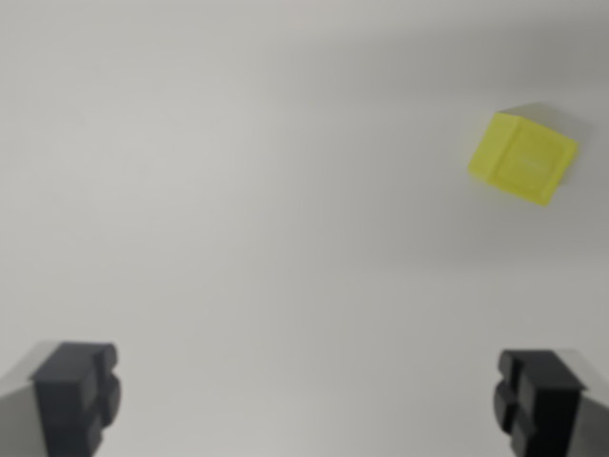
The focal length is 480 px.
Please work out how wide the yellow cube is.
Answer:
6.9 centimeters
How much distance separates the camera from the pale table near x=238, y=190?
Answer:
44.0 centimeters
